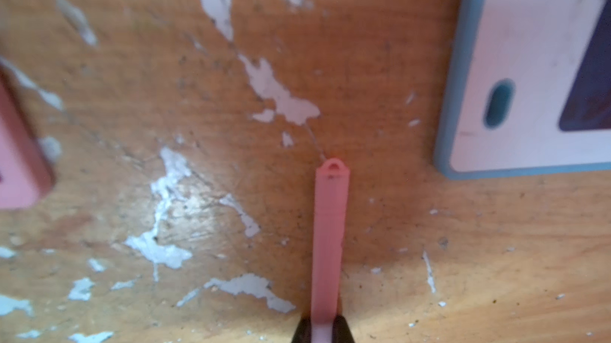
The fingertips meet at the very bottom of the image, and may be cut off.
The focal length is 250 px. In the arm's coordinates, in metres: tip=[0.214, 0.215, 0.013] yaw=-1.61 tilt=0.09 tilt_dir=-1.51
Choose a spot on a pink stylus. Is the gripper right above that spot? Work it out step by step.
Pink stylus: pixel (331, 174)
Where the gripper would land: (325, 332)
Error right in the picture ≈ 0.002 m
Error up in the picture ≈ 0.061 m
Picture right, in the arm's axes = (cos(yaw), sin(yaw)) = (cos(-1.61), sin(-1.61)) = (-0.039, -0.999)
Picture up, in the arm's axes = (-sin(yaw), cos(yaw)) = (0.999, -0.039)
Move = error right × picture right + error up × picture up = 0.002 × (-0.039, -0.999) + 0.061 × (0.999, -0.039) = (0.061, -0.004) m
Target = tip + move = (0.214, 0.215) + (0.061, -0.004) = (0.275, 0.211) m
Distance to move = √(0.061² + (-0.004)²) = 0.061 m
Lined up (within 0.02 m)? 0.061 ≥ 0.02, so no
